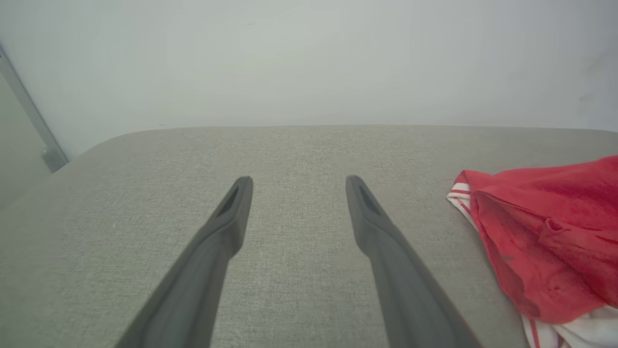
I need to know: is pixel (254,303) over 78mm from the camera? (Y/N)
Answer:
Y
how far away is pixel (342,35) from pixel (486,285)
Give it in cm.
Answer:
roughly 50.0cm
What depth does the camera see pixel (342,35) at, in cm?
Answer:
It's roughly 50.4cm from the lens.
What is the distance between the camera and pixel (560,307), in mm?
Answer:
Its depth is about 135mm.
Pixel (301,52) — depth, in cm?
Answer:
It's 52.2cm away.
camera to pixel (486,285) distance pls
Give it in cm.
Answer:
About 17.8cm.
